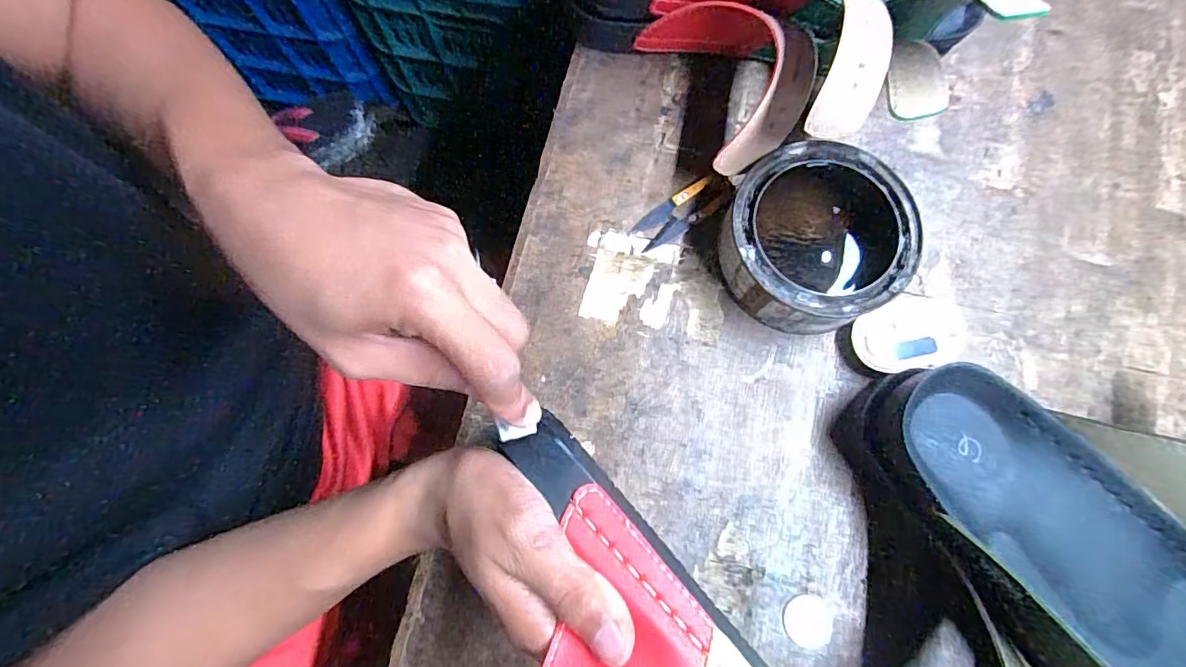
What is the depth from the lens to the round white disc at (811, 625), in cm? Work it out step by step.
Edges: (807, 593), (807, 650)
Real size across the view ≈ 3.1 cm
Apparent size = 650 − 593 = 57 px
Focal length ≈ 520 px
Depth = focal length × real size ÷ apparent size = 520 × 3.1 ÷ 57 = 28.3 cm
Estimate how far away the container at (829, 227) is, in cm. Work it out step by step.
Edges: (718, 235), (923, 235)
Real size across the view ≈ 12.3 cm
Apparent size = 923 − 718 = 205 px
Depth = focal length × real size ÷ apparent size = 520 × 12.3 ÷ 205 = 31.2 cm
